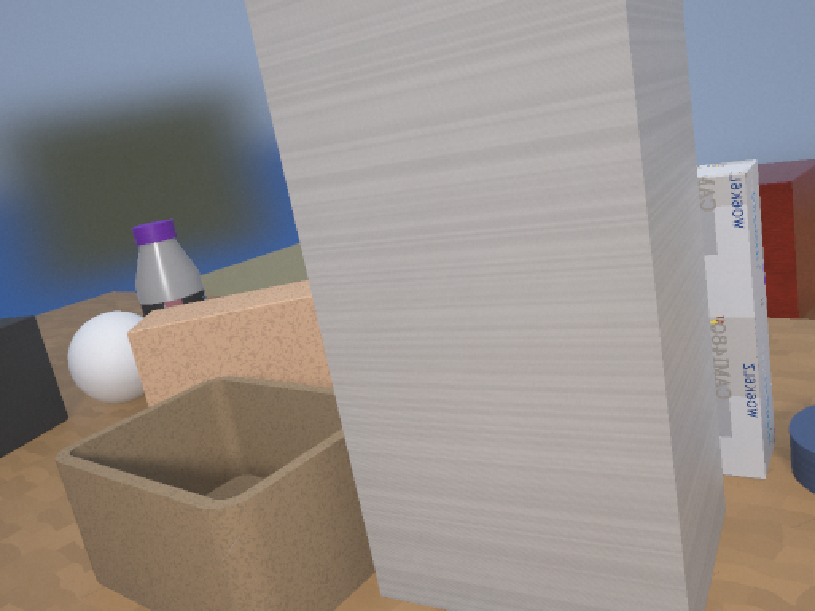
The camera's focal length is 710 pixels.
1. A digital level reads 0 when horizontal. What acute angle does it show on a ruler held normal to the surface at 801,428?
90 deg
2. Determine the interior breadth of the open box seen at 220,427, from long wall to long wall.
9 centimeters
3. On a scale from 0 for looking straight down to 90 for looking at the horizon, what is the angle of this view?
76 deg
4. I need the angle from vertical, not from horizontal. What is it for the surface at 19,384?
0 deg
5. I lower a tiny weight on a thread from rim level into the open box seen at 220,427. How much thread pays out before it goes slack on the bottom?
6 centimeters
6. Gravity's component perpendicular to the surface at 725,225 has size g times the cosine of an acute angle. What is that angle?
90 deg
